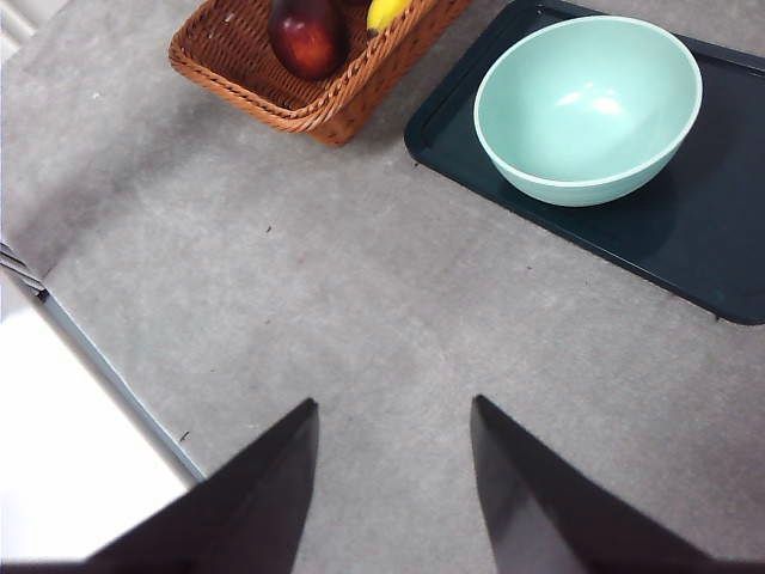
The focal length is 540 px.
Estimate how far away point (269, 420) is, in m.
0.346
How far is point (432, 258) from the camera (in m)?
0.358
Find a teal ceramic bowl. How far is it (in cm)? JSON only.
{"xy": [586, 108], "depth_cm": 36.0}
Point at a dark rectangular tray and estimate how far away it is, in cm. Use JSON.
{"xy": [689, 232], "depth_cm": 30.9}
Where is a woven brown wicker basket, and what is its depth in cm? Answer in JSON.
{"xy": [221, 50], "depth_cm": 47.7}
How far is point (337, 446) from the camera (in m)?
0.324
